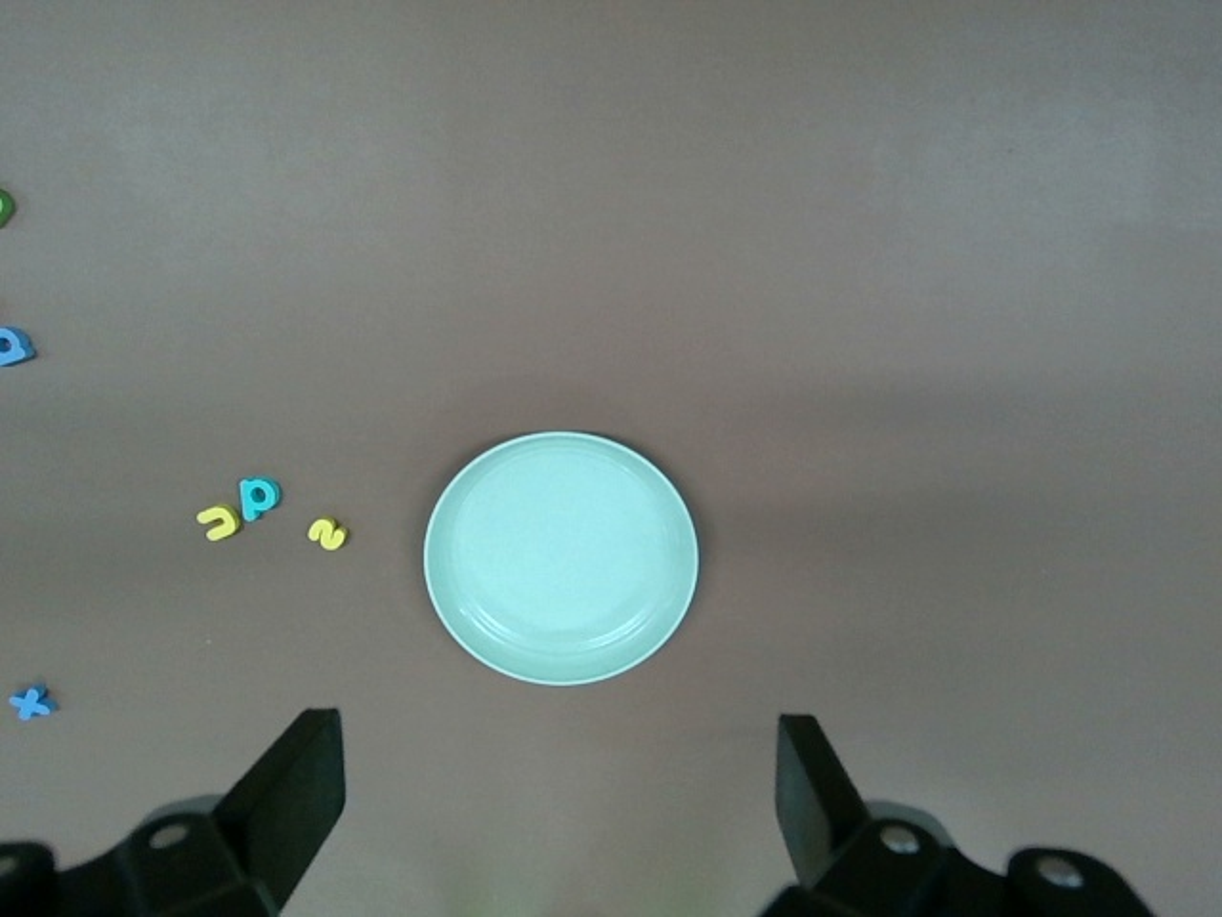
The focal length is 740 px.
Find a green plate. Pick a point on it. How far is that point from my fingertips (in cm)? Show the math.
Where the fingertips would meet: at (566, 730), depth ≈ 16.4 cm
Green plate: at (558, 556), depth ≈ 55.7 cm
Ahead = object depth - fingertip depth = 55.7 - 16.4 = 39.3 cm
Right of the fingertips ≈ -3.2 cm
Down from the fingertips ≈ 1.2 cm
Total distance = √(ahead² + right² + down²) = √(39.3² + (-3.2)² + 1.2²) = 39.4 cm
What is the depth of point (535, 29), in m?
0.463
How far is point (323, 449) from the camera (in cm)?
53.2
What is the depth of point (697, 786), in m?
0.623
